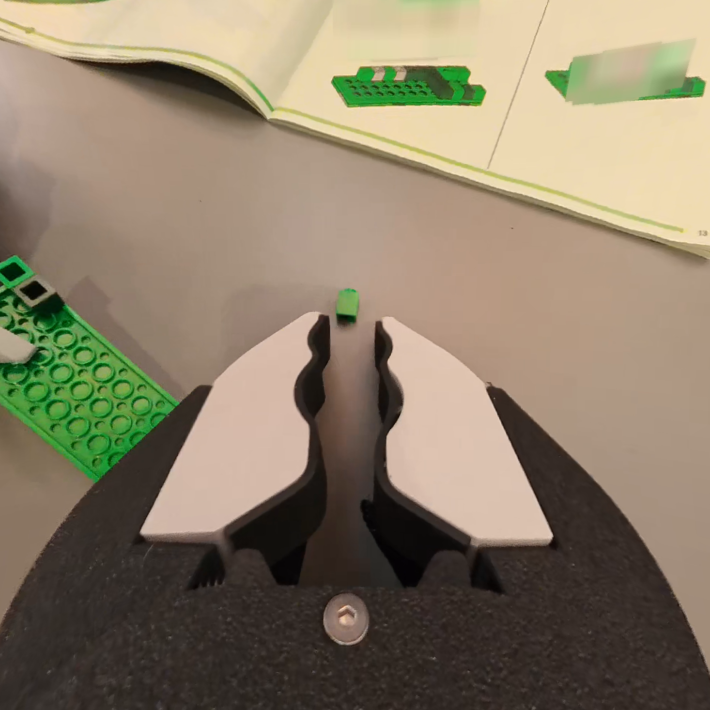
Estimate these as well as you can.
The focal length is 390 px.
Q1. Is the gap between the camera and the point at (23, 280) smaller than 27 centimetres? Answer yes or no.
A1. Yes

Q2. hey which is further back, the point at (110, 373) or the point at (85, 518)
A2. point at (110, 373)

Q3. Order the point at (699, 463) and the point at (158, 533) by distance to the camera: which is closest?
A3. point at (158, 533)

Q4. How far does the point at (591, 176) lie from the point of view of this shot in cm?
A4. 16.8

